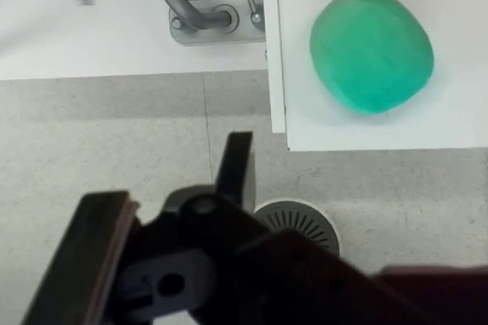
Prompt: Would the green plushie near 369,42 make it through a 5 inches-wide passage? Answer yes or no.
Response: Yes.

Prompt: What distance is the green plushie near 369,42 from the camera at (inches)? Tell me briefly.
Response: About 10.5 inches.

